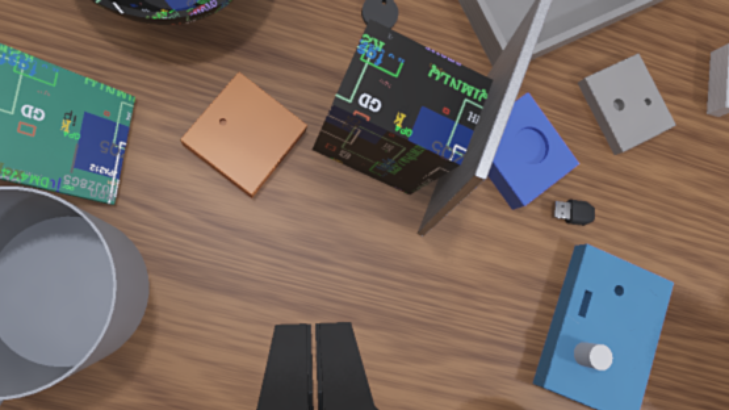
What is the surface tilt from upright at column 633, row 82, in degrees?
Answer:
90
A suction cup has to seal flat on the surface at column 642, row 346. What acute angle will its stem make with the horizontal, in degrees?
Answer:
90
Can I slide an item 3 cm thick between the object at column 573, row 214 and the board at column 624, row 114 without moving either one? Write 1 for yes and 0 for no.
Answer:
1
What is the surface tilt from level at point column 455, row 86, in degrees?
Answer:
0
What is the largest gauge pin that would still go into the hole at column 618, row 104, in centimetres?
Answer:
1
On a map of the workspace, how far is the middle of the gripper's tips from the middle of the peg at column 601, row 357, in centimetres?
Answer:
22
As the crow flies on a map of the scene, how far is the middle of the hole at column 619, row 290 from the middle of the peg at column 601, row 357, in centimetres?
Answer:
5
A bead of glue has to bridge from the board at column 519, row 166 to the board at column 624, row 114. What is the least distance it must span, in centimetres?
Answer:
4
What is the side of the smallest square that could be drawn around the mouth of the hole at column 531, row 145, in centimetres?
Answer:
3
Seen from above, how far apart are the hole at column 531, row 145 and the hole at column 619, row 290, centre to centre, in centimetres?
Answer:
12
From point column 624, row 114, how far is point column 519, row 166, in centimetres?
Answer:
10
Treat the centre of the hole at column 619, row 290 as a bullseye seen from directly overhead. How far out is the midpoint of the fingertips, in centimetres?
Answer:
24
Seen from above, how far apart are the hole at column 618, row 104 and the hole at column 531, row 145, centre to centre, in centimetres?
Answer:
9
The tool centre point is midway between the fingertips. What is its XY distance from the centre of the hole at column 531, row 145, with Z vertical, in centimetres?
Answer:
21
